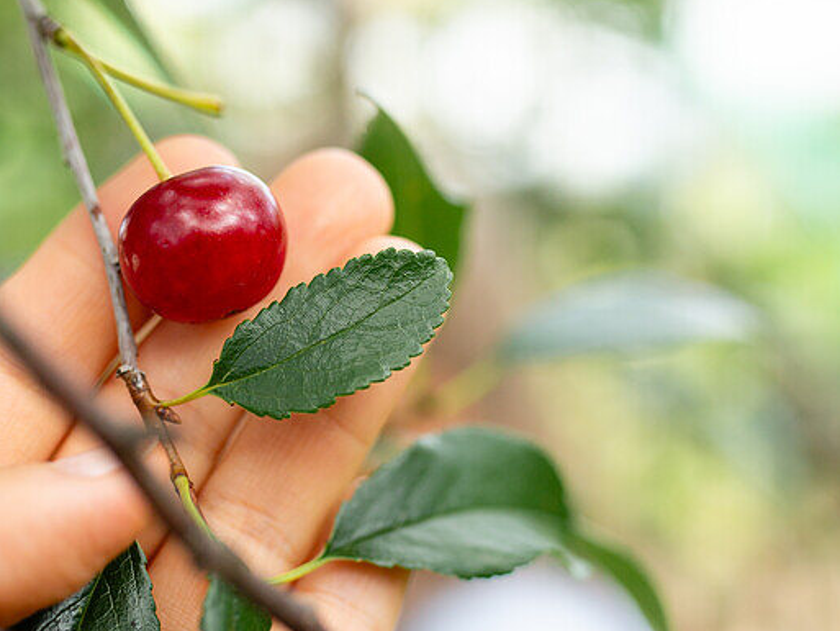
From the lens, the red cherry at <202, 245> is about 17 centimetres away.
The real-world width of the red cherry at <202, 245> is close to 2 centimetres.
